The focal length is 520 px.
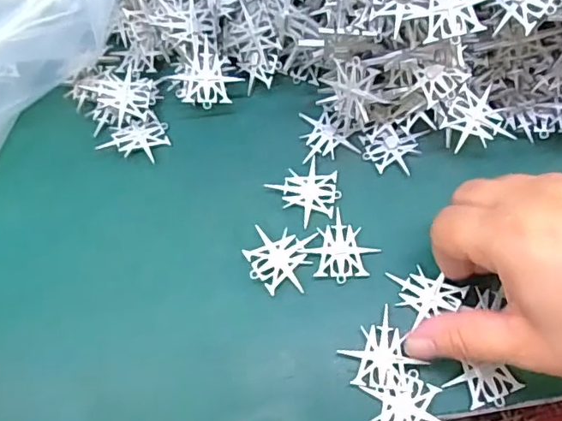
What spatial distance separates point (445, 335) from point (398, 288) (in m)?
0.044

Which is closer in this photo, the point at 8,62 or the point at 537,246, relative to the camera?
the point at 537,246

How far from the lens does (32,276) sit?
0.949 ft

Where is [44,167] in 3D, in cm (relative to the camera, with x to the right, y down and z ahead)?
(-14.1, -2.6, 31.4)

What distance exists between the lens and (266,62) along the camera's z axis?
1.006 ft

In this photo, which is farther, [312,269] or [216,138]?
[216,138]

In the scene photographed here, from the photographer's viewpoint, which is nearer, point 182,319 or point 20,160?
point 182,319

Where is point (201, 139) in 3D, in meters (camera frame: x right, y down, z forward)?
(-0.047, -0.042, 0.310)

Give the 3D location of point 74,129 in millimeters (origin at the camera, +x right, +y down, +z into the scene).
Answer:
(-124, -49, 317)

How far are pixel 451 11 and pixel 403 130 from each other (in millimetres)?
76

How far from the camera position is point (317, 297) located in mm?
265

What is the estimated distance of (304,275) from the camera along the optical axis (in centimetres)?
27.0

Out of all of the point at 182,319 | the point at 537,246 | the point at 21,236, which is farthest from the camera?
the point at 21,236

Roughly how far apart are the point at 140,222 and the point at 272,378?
0.113 meters

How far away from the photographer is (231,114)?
0.316m

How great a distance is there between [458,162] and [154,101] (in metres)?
0.186

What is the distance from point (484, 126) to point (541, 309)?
11.6 cm

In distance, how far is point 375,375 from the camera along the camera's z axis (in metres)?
0.246

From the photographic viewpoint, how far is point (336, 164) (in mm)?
293

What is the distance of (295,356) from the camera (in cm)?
25.4

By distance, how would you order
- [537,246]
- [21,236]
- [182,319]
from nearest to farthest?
[537,246] → [182,319] → [21,236]

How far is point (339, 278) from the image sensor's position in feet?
0.879

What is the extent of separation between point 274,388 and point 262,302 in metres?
0.041
